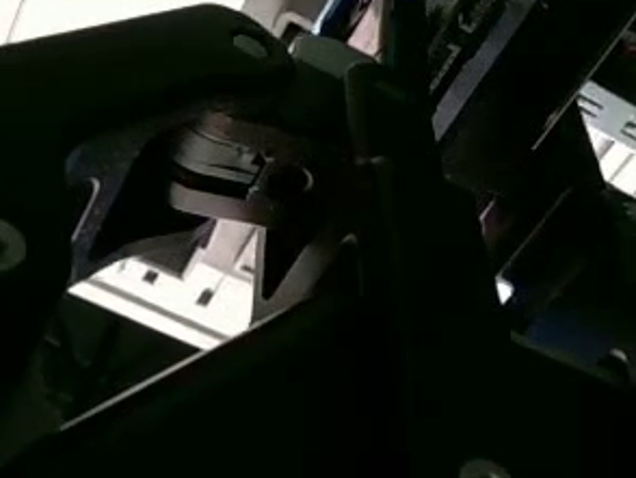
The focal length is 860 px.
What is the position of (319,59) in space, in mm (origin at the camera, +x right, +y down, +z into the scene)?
(0, -26, 122)

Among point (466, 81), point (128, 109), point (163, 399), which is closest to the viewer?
point (163, 399)

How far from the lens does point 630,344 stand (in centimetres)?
9.7

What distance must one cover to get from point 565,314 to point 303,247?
37 mm

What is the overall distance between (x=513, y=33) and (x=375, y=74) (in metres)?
0.023

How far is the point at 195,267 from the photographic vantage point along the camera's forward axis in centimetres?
59.4

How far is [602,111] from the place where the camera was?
0.981ft

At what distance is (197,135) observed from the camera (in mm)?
106

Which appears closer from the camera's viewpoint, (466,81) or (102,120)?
(102,120)

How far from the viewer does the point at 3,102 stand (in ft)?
0.278

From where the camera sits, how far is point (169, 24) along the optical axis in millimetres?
105

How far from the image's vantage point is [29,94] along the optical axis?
3.42 inches

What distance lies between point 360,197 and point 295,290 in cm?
1.7

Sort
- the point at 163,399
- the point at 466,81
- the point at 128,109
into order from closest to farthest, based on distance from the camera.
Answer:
the point at 163,399 → the point at 128,109 → the point at 466,81

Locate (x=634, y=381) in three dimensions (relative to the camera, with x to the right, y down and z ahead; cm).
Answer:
(3.4, 1.5, 9.2)

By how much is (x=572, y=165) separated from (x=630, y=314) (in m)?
0.036

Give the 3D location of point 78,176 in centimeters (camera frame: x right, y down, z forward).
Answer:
(-2.4, -0.7, 8.9)

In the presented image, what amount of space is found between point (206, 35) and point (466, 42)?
45mm

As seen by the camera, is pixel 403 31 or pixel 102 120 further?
pixel 403 31

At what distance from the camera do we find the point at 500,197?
138mm

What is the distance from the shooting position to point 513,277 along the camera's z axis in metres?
0.131

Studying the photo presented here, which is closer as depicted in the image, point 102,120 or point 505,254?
point 102,120

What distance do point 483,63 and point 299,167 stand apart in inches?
1.40
